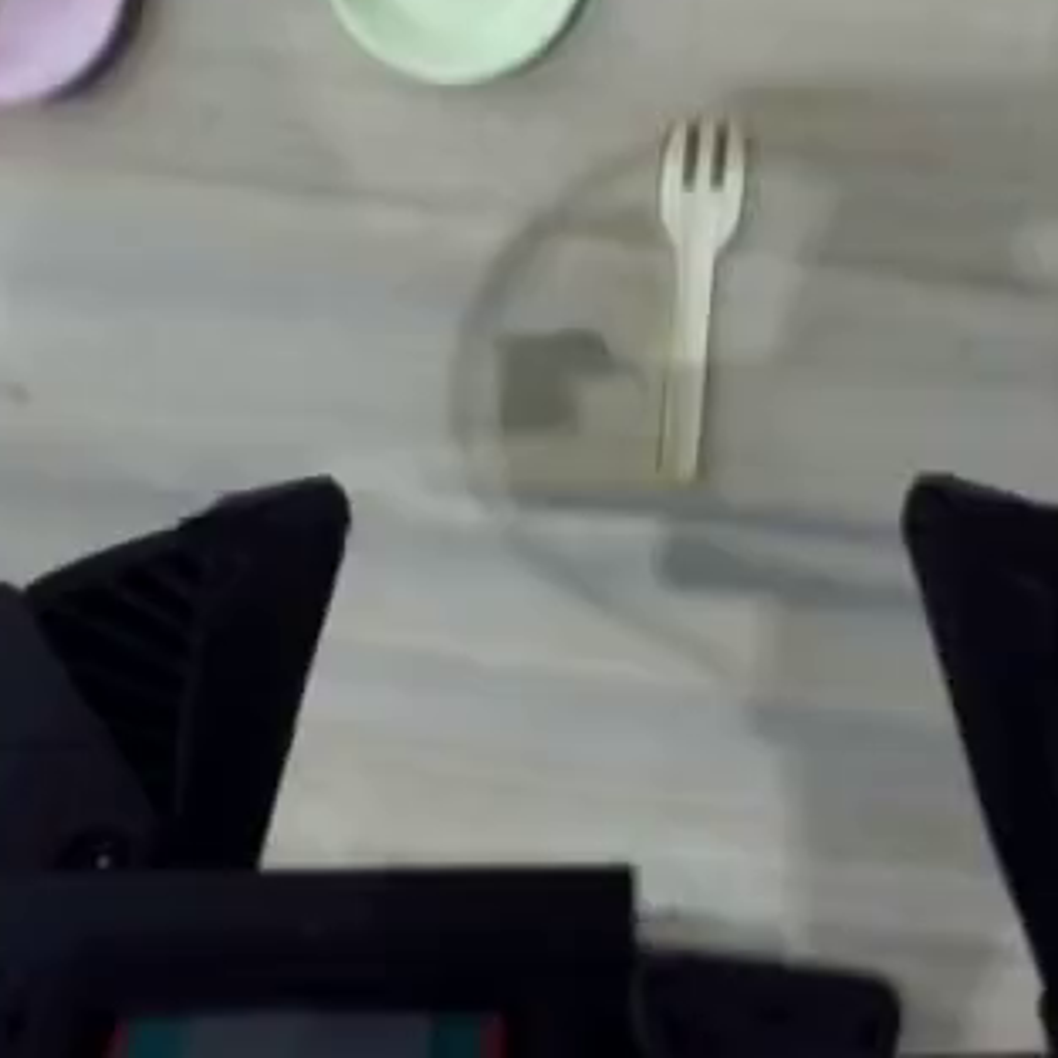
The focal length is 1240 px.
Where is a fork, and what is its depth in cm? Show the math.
Position in the image: (711, 150)
Endpoints: (703, 119), (703, 414)
Apparent size = 414 - 119 = 295 px
Physical size ≈ 9.1 cm
Depth = focal length × physical size / apparent size = 1240 × 9.1 / 295 = 38.3 cm
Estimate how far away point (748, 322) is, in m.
0.389
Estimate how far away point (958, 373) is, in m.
0.390
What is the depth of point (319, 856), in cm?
43.1
